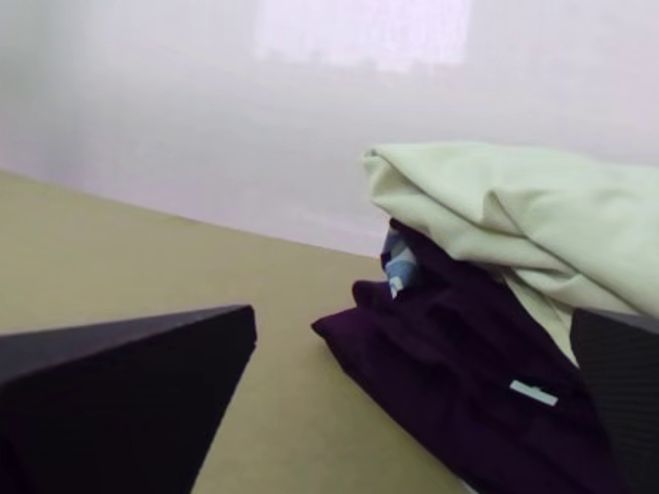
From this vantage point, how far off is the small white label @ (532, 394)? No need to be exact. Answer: 23 centimeters.
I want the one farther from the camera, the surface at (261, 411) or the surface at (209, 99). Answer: The surface at (209, 99).
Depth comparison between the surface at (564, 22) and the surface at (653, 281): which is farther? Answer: The surface at (564, 22).
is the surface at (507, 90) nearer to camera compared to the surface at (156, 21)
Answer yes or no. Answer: Yes.
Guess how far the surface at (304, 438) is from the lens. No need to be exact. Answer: 29 centimeters.
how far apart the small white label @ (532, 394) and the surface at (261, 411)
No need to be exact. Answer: 16 centimeters.
